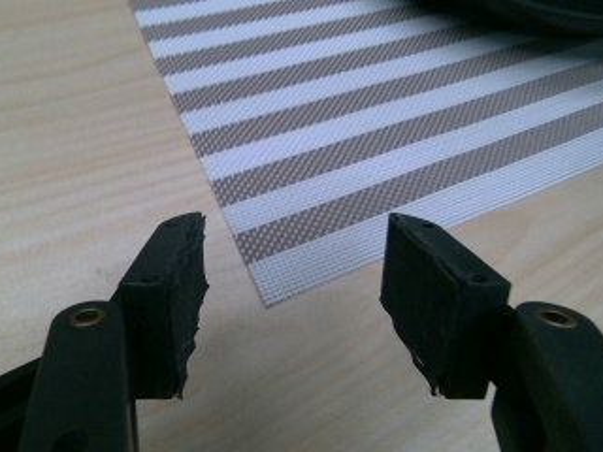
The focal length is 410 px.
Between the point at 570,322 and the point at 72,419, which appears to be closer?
the point at 72,419

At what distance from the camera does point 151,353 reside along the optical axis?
71 mm

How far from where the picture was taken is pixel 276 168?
0.490 feet

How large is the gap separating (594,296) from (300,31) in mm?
157

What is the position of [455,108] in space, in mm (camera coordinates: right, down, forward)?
(64, -50, 180)

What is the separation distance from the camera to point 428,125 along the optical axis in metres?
0.172

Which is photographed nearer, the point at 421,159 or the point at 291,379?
the point at 291,379

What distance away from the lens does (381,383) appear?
0.118m

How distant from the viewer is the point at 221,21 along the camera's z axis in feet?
0.612

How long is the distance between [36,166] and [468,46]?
0.644 ft

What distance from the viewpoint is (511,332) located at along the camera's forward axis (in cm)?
7.1

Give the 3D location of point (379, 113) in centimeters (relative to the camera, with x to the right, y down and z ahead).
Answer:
(3.1, -4.6, 17.1)

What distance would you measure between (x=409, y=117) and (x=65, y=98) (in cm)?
13.8

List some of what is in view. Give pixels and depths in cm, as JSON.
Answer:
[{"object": "placemat", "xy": [389, 121], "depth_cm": 17.0}]

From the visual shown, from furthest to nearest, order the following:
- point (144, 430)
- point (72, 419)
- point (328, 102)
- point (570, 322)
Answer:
point (328, 102) > point (144, 430) > point (570, 322) > point (72, 419)

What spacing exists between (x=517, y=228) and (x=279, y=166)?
88 millimetres

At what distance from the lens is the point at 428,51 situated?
0.197 m

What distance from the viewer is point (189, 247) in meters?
0.083
